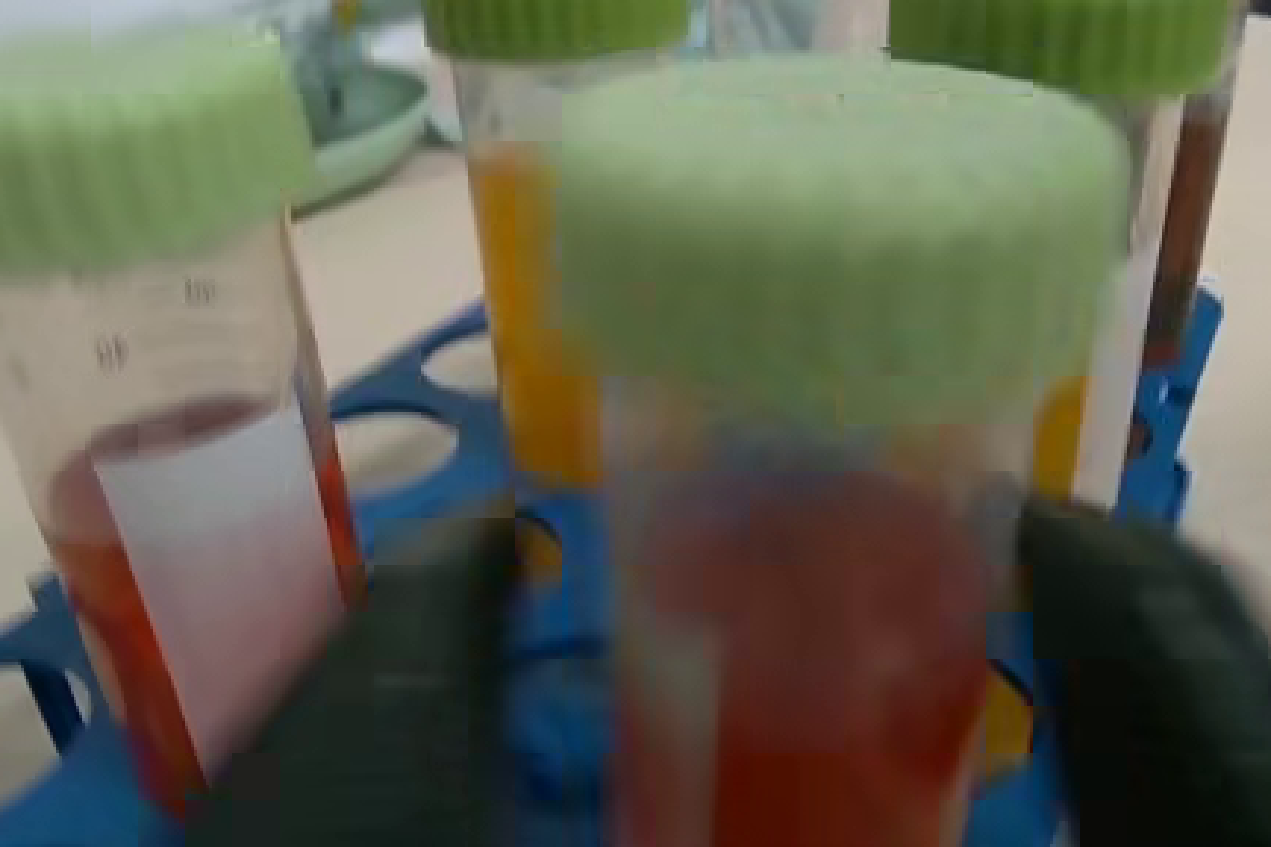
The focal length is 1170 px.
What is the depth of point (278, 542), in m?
0.125
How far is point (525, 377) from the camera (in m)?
0.175
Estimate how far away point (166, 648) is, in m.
0.123
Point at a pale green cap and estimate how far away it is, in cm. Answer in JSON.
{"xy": [822, 239], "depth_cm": 6.9}
